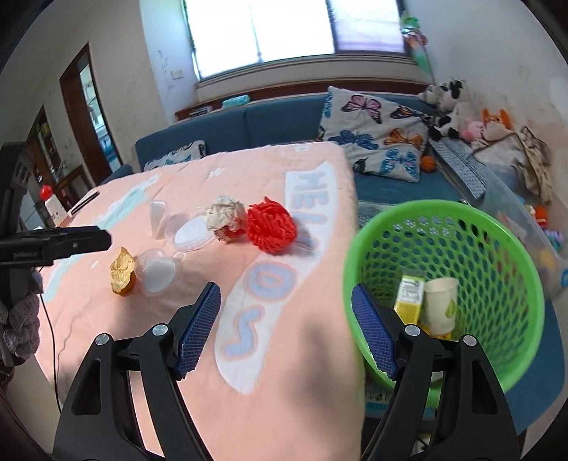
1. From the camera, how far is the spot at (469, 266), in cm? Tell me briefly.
The distance between the lens and the spot at (469, 266) is 25.9cm.
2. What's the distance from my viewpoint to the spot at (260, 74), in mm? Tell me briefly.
Relative to the camera, the spot at (260, 74) sits at a depth of 1575mm.
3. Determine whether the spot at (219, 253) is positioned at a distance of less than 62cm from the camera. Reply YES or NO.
YES
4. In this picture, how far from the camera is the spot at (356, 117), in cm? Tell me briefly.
From where the picture was taken, the spot at (356, 117) is about 96.5cm away.
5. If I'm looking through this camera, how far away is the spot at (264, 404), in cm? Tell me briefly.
The distance from the camera to the spot at (264, 404) is 13.3cm.
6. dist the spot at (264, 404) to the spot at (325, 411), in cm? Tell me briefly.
Measured in 3D, the distance from the spot at (264, 404) to the spot at (325, 411) is 4.9cm.
